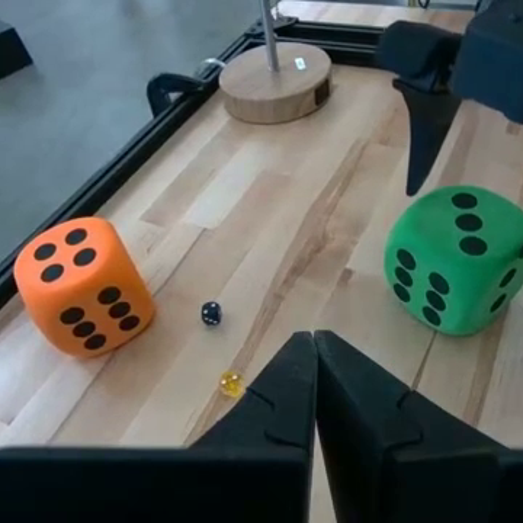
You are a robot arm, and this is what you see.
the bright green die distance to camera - 30 centimeters.
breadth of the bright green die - 10 centimeters.
